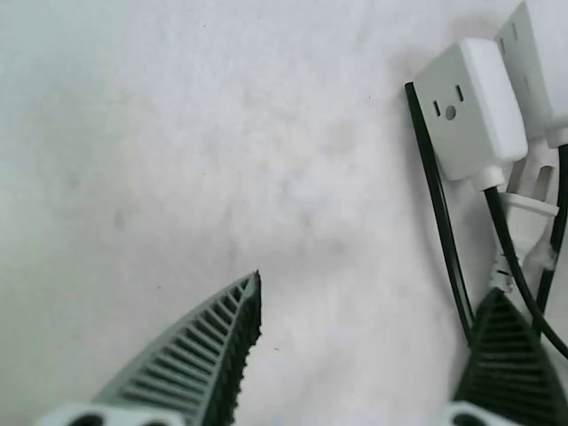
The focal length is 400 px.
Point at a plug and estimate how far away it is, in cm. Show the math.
Pixel: (464, 90)
Opposite edges: (449, 47), (495, 186)
Size in pixels = sqrt((495 - 449)^2 + (186 - 47)^2) = 146 px
Actual size ≈ 5.1 cm
Distance from the camera = focal length * actual size / size in pixels = 400 * 5.1 / 146 = 14.0 cm
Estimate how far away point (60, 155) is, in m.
0.166
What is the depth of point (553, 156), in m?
0.153
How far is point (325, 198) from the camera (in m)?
0.158
